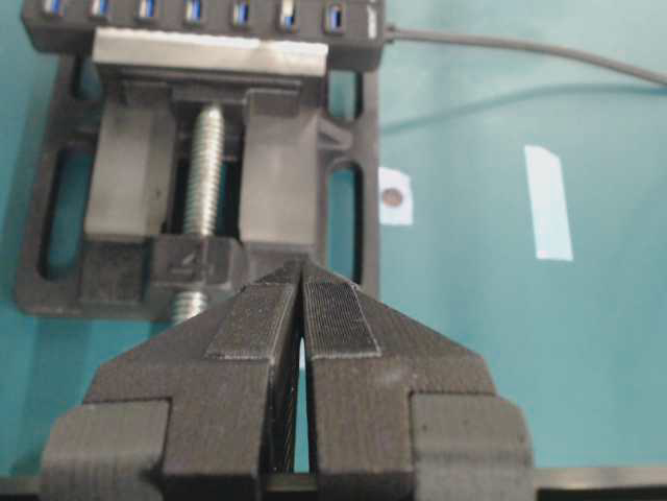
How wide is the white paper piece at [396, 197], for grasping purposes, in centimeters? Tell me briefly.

1.6 cm wide.

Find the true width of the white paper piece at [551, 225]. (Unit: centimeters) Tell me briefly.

Roughly 1.8 cm.

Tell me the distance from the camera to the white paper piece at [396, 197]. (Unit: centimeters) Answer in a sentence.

I'd say 32.1 cm.

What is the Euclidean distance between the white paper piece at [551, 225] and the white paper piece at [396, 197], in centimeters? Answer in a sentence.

I get 7.7 cm.

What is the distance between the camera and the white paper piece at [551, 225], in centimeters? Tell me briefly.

Estimated at 32.2 cm.

